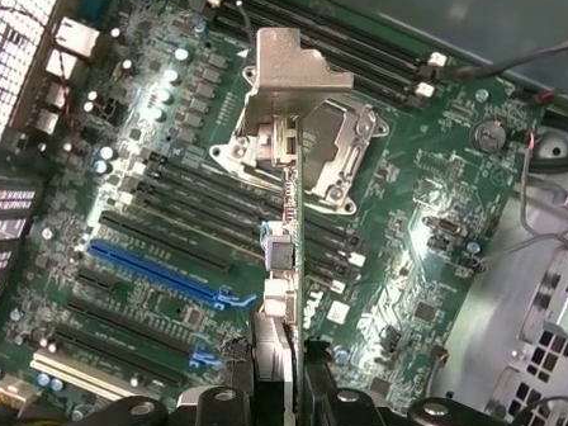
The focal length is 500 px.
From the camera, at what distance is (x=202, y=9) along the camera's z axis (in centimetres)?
31.5

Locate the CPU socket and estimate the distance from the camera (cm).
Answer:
[341, 150], 32.7 cm

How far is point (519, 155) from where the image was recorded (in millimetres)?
339

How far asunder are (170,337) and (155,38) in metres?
0.196

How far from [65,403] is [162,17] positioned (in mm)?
264

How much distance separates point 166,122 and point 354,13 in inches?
5.55

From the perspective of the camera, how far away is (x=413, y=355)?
0.338 meters

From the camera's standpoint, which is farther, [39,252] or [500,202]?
[500,202]

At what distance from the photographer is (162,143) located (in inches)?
12.67

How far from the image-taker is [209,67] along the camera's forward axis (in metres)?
0.321

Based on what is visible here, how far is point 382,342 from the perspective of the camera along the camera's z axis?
33.6 centimetres

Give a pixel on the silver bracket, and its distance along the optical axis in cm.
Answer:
(290, 76), 12.2 cm

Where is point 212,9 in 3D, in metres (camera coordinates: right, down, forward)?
(-0.044, -0.126, 0.306)

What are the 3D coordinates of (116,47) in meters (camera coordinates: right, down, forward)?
(-0.110, -0.108, 0.318)

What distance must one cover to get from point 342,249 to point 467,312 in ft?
0.333

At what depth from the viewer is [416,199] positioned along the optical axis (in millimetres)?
335

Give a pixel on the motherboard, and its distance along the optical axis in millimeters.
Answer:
(427, 273), 337 millimeters

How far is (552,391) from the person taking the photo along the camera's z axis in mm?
323

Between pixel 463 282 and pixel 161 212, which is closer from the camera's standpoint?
pixel 161 212
